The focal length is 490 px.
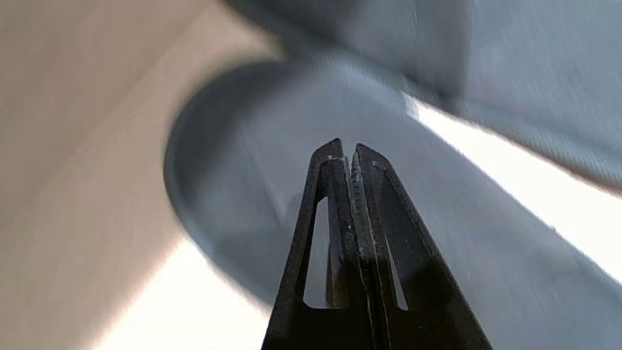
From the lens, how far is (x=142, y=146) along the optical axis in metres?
0.227

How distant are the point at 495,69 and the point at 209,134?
0.126 metres

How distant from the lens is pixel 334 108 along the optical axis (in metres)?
0.211

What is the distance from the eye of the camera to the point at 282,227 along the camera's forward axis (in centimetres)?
20.2

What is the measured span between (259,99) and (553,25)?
0.433ft

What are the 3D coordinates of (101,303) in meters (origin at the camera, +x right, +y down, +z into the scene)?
(-0.093, 0.057, 0.216)

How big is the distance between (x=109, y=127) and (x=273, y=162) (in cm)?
8.3

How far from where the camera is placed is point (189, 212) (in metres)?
0.211

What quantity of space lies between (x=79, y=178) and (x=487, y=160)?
0.183 m

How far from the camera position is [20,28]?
0.237 metres

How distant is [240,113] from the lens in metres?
0.212

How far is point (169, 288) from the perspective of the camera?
0.710ft

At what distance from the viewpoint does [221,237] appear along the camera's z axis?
205 mm

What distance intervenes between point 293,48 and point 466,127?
0.083 m

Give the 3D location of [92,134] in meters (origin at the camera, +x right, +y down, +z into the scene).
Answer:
(-0.102, -0.019, 0.228)

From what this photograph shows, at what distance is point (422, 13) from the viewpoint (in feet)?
0.696

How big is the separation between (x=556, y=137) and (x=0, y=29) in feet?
0.863

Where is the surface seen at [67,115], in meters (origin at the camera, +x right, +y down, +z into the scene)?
(-0.115, -0.028, 0.230)
